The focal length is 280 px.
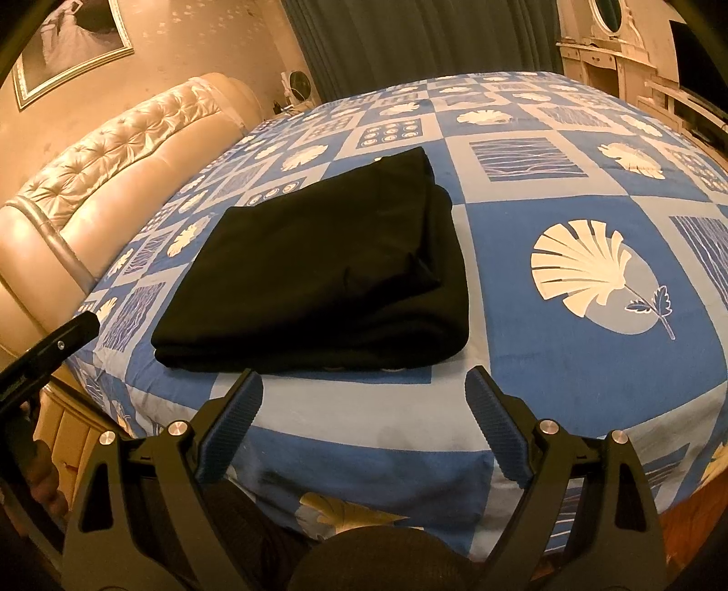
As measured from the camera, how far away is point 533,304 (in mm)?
179

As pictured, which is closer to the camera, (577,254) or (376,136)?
(577,254)

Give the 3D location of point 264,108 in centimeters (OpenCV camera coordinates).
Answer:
(-69.9, -128.8, 154.5)

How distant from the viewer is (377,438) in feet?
0.507

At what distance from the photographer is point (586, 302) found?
0.162m

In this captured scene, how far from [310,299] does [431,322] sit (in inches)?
3.02

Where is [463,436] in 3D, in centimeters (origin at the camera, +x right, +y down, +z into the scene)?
(5.6, 8.2, 13.8)

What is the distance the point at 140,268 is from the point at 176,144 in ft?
2.814

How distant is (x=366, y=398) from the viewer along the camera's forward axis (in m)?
0.174

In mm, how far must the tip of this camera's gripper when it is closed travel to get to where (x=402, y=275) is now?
60

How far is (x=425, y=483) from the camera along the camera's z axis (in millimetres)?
129

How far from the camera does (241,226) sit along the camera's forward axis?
0.301m

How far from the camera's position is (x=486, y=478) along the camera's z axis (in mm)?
119

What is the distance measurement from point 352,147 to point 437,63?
2543 millimetres

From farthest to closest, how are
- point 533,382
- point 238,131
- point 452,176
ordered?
point 238,131
point 452,176
point 533,382

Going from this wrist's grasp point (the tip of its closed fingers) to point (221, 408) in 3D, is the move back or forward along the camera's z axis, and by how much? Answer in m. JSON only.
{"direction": "back", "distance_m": 0.053}

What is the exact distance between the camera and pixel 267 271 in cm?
22.2

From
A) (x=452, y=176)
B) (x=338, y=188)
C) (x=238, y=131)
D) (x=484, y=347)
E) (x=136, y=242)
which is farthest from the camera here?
(x=238, y=131)

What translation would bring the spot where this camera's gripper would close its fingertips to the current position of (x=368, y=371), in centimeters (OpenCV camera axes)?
(0.1, 1.7, 5.8)

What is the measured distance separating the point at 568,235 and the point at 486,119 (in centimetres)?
41.8

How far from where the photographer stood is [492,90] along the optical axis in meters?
0.692

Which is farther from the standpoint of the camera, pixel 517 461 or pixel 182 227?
pixel 182 227

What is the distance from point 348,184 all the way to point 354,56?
2950 mm

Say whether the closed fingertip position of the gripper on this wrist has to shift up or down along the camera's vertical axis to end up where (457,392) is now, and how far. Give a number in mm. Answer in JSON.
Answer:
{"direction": "down", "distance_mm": 24}

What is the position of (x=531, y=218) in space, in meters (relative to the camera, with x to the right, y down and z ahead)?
(0.167, -0.075, 0.237)

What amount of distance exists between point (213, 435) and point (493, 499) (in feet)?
0.471
